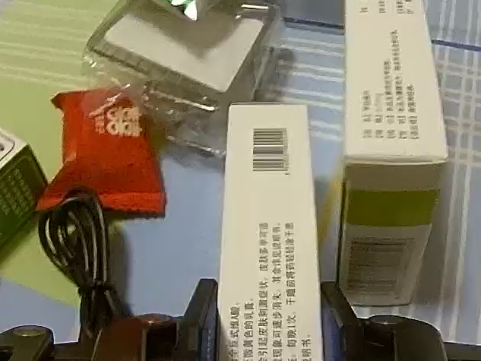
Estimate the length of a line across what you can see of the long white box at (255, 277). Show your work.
Actual span ≈ 2.3 cm
Endpoints: (219, 277), (319, 277)
Span in the image = 319 - 219 = 100 px
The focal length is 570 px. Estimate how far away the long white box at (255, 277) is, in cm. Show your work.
Distance = focal length · actual span / span in the image = 570 · 2.3 / 100 = 13.1 cm
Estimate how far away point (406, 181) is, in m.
0.13
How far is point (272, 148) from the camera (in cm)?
15.9
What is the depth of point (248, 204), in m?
0.15
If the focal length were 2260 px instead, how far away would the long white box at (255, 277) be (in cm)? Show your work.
Distance = focal length · actual span / span in the image = 2260 · 2.3 / 100 = 52.0 cm
